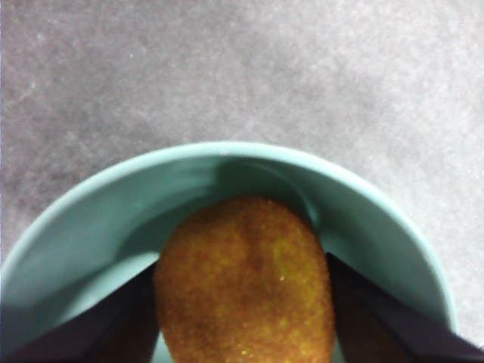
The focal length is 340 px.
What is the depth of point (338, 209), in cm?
11.1
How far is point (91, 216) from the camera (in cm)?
9.7
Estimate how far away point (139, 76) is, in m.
0.128
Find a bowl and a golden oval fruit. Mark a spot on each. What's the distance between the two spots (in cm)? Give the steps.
Bowl: at (227, 162), depth ≈ 10.3 cm
Golden oval fruit: at (243, 280), depth ≈ 8.7 cm
Offset in the image plane ≈ 3.1 cm
Depth offset = 10.3 - 8.7 = 1.6 cm
Straight-line distance = √(offset in the image plane² + depth offset²) = √(3.1² + 1.6²) = 3.5 cm
